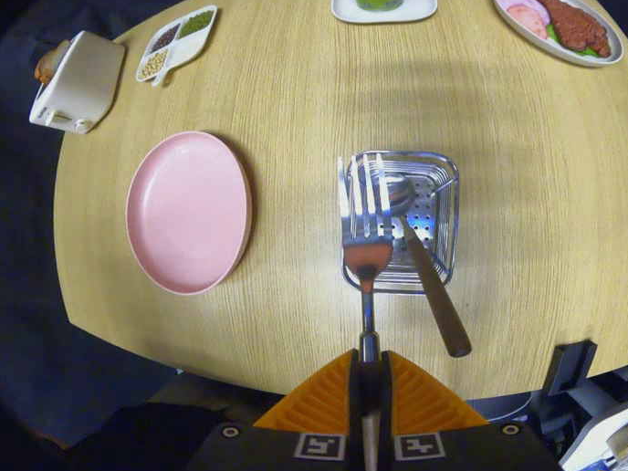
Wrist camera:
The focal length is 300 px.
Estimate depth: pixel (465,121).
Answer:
Its depth is about 26 cm.
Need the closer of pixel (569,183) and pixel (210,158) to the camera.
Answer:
Pixel (569,183) is closer to the camera.
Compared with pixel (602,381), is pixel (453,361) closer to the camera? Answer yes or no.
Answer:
Yes.
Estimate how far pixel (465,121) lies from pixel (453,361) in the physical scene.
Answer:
That's roughly 30 cm.
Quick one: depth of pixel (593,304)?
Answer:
22 cm, roughly.
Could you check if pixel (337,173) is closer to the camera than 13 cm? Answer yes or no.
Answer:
No.
